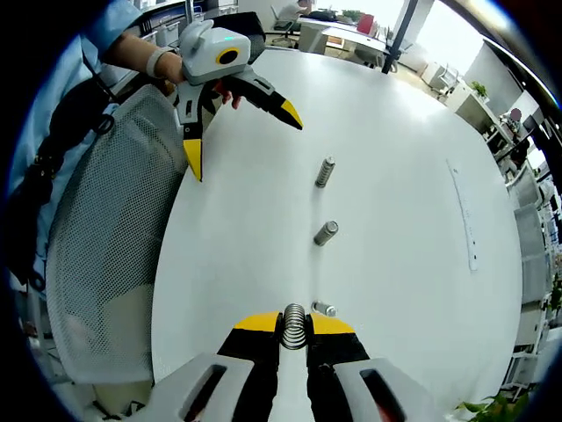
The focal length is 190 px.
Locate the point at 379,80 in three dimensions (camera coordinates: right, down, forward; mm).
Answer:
(323, -510, 456)

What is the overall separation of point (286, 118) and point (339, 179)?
12.4cm

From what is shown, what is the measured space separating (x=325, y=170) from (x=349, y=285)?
0.506 feet

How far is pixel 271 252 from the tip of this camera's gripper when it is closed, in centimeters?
11.5

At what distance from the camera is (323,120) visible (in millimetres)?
328

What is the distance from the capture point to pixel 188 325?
192 millimetres

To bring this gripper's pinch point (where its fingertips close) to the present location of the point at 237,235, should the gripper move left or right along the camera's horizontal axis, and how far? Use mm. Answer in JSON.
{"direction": "left", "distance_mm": 71}

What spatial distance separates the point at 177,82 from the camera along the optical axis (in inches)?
5.92

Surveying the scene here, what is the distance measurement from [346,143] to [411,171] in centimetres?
14.8

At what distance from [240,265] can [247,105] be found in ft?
1.051

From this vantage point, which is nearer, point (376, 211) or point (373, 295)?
point (373, 295)

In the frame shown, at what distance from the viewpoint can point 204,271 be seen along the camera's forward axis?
0.716 ft

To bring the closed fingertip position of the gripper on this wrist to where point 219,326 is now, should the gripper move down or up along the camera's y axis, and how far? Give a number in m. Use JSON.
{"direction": "down", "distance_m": 0.067}

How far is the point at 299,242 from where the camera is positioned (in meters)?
0.243

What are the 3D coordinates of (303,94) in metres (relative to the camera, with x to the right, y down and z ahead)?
(0.034, -0.301, 0.358)

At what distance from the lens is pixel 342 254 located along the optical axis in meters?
0.243

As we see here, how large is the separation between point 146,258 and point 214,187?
0.520 ft

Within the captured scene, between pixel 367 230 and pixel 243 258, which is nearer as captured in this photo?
pixel 243 258

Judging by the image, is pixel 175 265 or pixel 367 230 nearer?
pixel 175 265

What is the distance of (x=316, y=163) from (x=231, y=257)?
19.2 centimetres

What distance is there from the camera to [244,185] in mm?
263

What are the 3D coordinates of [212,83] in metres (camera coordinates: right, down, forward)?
(-0.099, -0.185, 0.178)

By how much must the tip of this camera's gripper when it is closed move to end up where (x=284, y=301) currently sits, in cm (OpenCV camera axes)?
(-1.0, 3.4, 9.1)

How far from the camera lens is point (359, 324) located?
21.3 cm

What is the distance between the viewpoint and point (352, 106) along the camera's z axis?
1.183 ft
